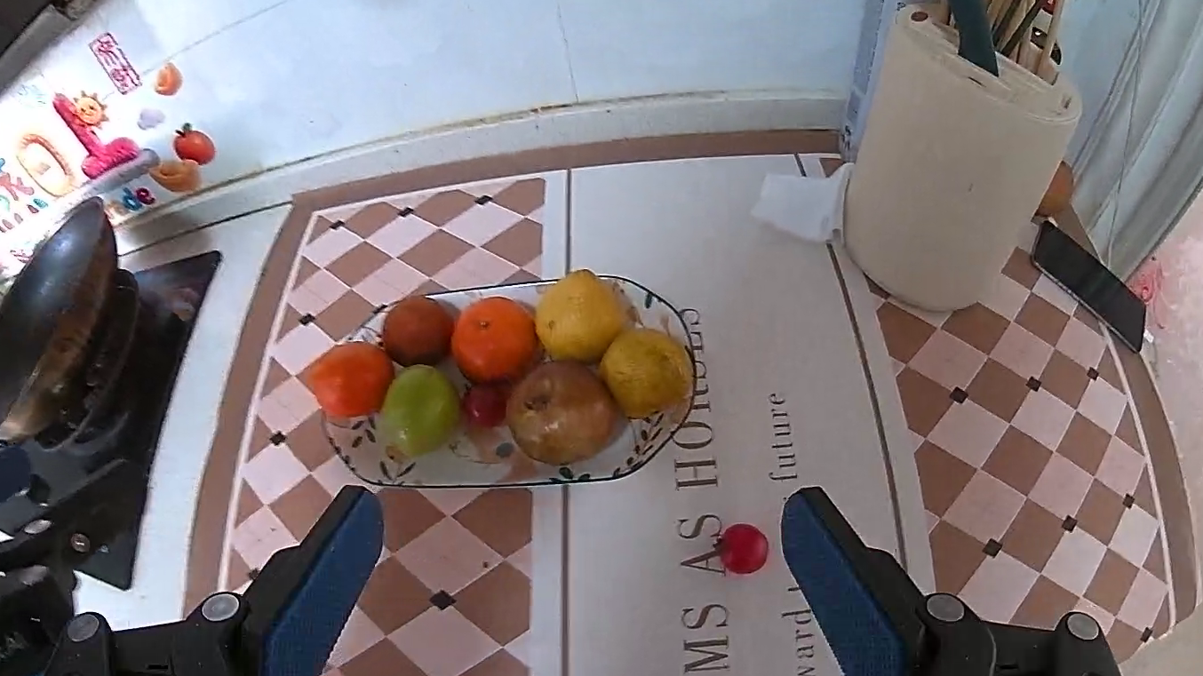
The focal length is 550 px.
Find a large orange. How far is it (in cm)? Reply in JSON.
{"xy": [492, 342], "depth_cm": 36.4}
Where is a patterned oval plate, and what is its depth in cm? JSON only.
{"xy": [477, 458], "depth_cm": 36.7}
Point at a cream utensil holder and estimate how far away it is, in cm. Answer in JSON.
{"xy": [961, 149], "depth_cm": 26.3}
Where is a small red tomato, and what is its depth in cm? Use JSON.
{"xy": [744, 546], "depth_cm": 29.9}
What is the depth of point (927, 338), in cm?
37.0
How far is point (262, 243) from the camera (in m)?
0.541
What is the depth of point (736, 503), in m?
0.336
